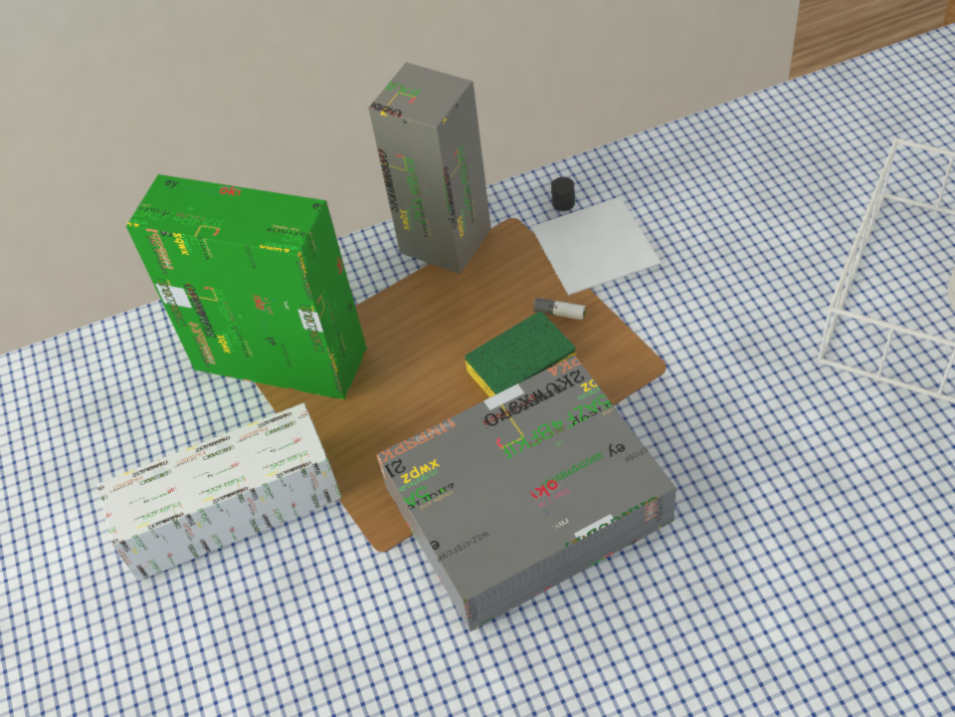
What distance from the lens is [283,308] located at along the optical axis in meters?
1.060

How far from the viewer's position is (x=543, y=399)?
106.6 centimetres

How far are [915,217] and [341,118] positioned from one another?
30.08 inches

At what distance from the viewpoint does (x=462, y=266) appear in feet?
4.056

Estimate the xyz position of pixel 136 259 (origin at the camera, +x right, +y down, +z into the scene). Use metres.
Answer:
(-0.474, -0.138, 1.671)

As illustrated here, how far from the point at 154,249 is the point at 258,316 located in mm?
107

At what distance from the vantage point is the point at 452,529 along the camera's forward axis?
3.270ft

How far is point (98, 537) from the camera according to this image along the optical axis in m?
1.094

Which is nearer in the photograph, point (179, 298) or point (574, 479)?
point (574, 479)

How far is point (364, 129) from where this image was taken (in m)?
1.651

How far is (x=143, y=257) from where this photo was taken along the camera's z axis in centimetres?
106.0

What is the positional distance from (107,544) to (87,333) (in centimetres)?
25.7

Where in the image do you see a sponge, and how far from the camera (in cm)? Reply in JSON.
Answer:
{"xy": [518, 355], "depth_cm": 113.9}

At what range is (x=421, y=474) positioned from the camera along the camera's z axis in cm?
103.1

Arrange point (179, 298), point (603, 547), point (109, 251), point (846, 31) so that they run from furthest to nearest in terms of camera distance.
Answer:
point (846, 31), point (109, 251), point (179, 298), point (603, 547)

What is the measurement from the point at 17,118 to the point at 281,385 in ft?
1.797

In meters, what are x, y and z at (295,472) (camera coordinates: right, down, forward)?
(-0.156, 0.098, 1.034)

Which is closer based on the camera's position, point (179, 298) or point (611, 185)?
point (179, 298)
